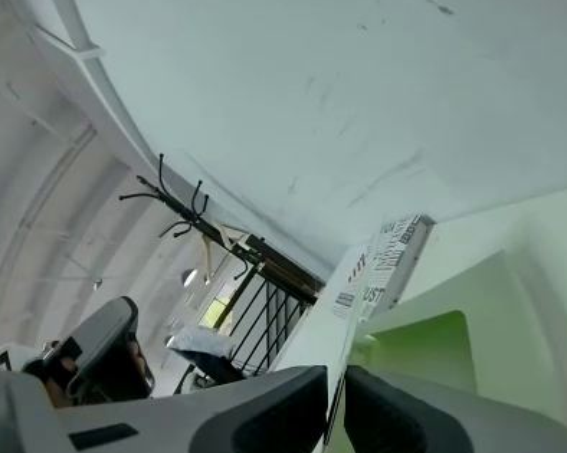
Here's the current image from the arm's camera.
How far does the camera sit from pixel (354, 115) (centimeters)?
About 33.4 cm from the camera.
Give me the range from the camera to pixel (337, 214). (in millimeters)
It's roughly 645 mm from the lens.
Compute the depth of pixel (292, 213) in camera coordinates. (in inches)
I'd estimate 34.5 in.
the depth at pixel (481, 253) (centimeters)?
Pixel (481, 253) sits about 22.7 cm away.
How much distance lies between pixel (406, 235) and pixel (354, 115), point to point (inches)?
About 9.5 in apart.
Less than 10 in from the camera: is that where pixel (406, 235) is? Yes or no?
no
